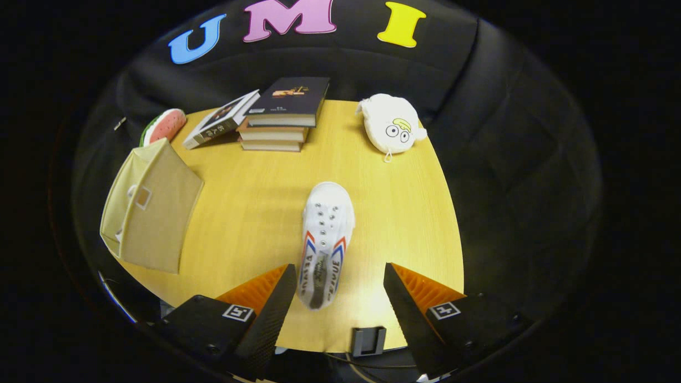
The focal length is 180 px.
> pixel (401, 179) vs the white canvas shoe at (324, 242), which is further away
pixel (401, 179)
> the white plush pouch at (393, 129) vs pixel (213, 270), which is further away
the white plush pouch at (393, 129)
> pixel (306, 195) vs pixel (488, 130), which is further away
pixel (488, 130)
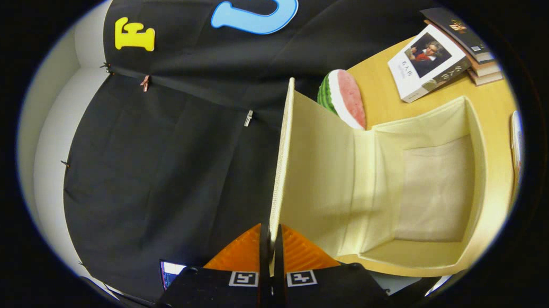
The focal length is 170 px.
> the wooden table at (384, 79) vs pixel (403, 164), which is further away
the wooden table at (384, 79)
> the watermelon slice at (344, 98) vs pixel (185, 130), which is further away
pixel (185, 130)
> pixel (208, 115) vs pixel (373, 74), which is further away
pixel (208, 115)
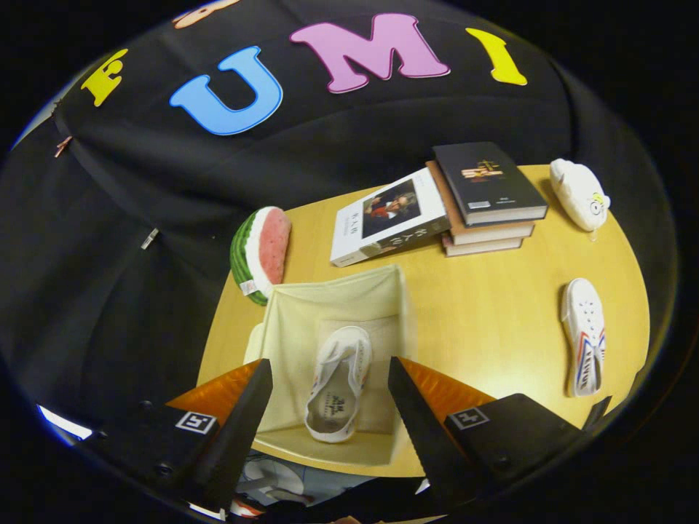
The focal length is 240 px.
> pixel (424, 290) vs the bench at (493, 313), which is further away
pixel (424, 290)
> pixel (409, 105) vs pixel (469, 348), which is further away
pixel (409, 105)
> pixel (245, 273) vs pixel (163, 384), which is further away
pixel (163, 384)
